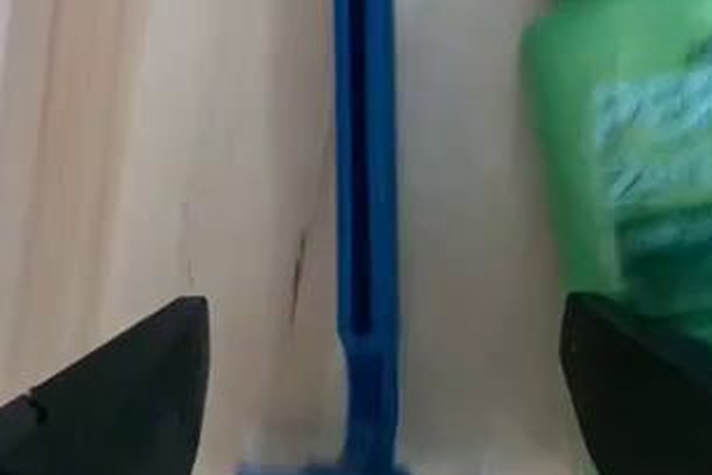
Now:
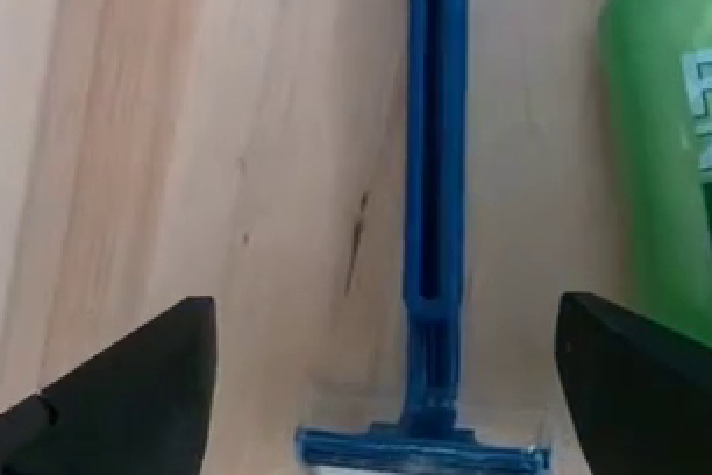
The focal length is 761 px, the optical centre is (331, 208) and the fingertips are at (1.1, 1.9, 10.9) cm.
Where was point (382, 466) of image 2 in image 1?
out of view
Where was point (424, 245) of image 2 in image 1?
[356, 284]
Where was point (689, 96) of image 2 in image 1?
[598, 131]
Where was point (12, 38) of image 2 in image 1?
out of view
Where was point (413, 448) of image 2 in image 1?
out of view
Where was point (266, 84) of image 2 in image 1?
[205, 124]
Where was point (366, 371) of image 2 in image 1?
[307, 409]
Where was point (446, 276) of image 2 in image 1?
[378, 310]
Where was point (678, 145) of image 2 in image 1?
[588, 180]
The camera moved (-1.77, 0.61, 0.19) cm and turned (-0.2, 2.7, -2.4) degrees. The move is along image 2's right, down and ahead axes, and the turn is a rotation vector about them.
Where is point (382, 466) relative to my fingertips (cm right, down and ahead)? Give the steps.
Match in image 1: out of view, so can't triangulate
Estimated depth ≈ 11.6 cm
Right of the camera = (x - centre x) · depth / focal length = (382 - 331) · 11.6 / 761 = 0.8 cm
Down from the camera = (y - centre y) · depth / focal length = (466 - 208) · 11.6 / 761 = 3.9 cm
Offset = (right, down, depth) - fingertips = (0.8, 3.9, 11.6) - (1.1, 1.9, 10.9) = (-0.3, 2.0, 0.7) cm
Between the fingers? no
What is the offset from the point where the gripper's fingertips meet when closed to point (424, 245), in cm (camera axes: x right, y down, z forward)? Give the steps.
Match in image 1: (356, 284)
Lens distortion: small
With the camera's turn undone = (356, 284) rotated by (0.2, -2.7, 2.4) degrees = (317, 282)
Shift in x = 317 - 424 = -107 px
Pixels from centre = 317 - 331 = -14 px
Depth = (focal length · move right - pixels from centre · move ahead) / shift = (761 · (-1.77) - (-14) · 0.19) / (-107) = (-1346.97 - (-2.66)) / (-107) = -1344.31 / (-107) = 12.6 cm
Right of the camera = (x - centre x) · depth / focal length = (424 - 331) · 12.6 / 761 = 1.5 cm
Down from the camera = (y - centre y) · depth / focal length = (245 - 208) · 12.6 / 761 = 0.6 cm
Offset = (right, down, depth) - fingertips = (1.5, 0.6, 12.6) - (1.1, 1.9, 10.9) = (0.4, -1.3, 1.7) cm
Between the fingers? no
